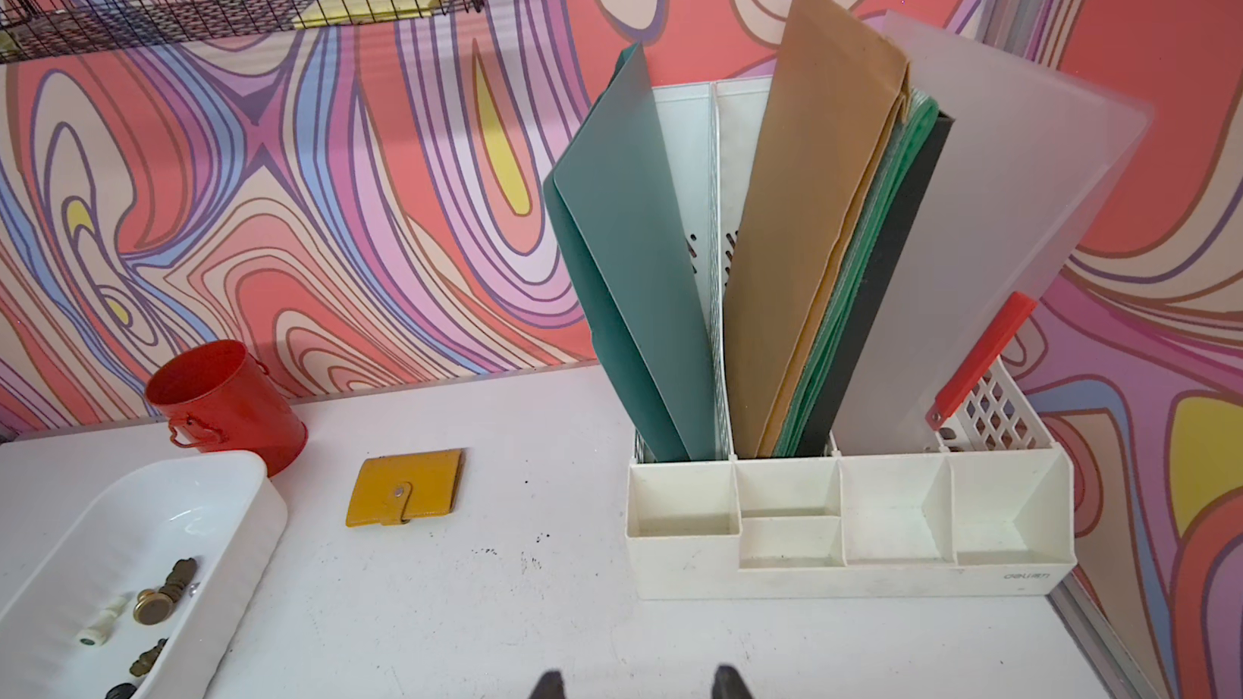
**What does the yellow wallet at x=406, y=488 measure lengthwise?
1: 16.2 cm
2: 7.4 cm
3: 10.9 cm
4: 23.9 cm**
3: 10.9 cm

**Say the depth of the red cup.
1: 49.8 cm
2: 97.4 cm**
1: 49.8 cm

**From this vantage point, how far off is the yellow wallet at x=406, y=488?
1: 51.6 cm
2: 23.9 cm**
1: 51.6 cm

